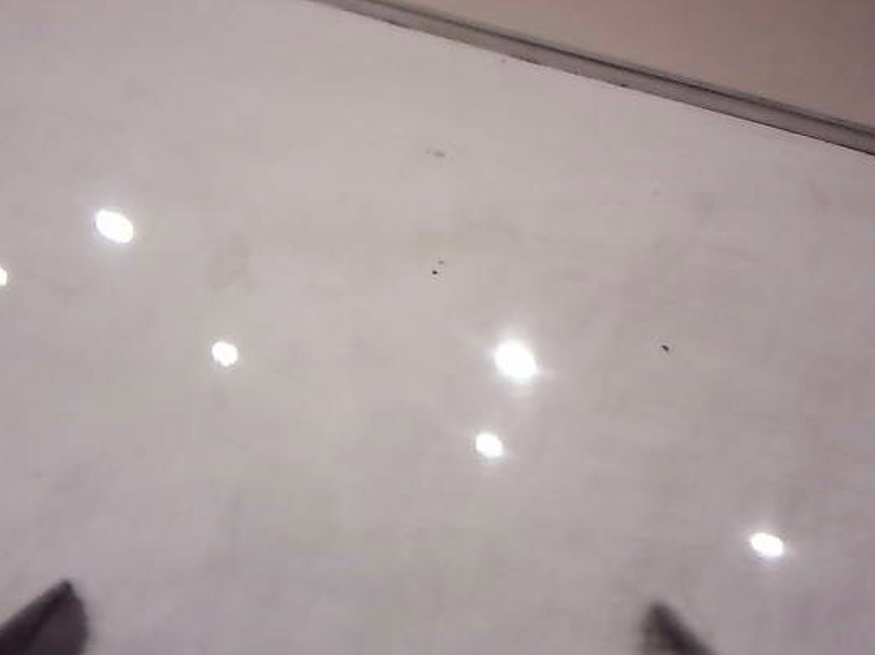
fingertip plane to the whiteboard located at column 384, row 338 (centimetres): 25
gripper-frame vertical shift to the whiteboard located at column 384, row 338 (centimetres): 12 down
